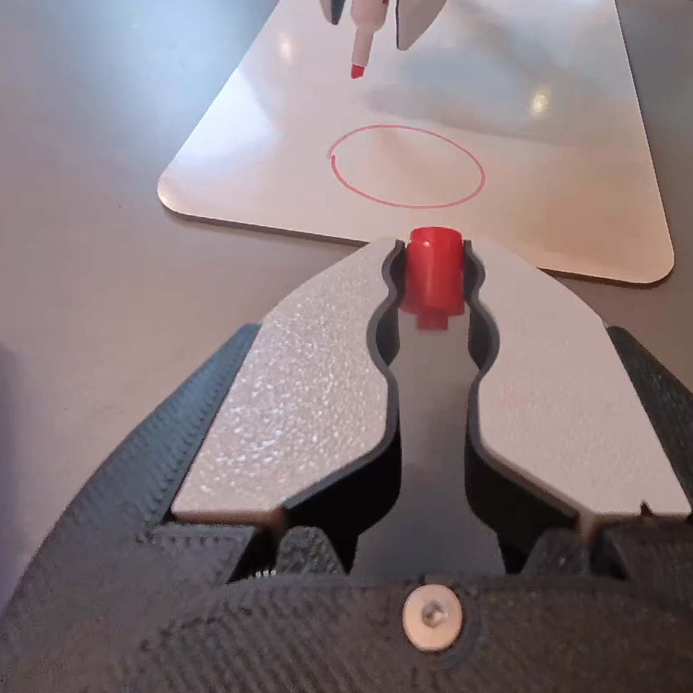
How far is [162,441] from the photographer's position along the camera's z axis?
81mm

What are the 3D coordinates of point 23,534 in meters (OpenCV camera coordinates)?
(-0.085, 0.048, 0.164)

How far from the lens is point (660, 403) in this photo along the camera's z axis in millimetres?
73

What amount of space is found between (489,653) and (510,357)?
0.047 meters

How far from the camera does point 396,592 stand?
56 millimetres

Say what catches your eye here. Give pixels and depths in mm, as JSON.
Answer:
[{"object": "red circle", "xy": [406, 166], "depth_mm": 229}, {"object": "red cap", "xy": [432, 275], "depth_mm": 130}, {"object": "whiteboard", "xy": [581, 198], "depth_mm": 215}, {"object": "tabletop", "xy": [36, 166], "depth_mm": 238}]

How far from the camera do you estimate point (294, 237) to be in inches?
8.36

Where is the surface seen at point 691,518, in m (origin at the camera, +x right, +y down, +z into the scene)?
(0.044, 0.022, 0.060)

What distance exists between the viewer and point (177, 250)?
0.211 metres

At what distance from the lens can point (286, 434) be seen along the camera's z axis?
0.079 metres

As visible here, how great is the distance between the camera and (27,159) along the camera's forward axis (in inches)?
9.45

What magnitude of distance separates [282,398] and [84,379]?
0.412ft

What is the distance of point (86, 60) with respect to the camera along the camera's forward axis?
0.914 ft
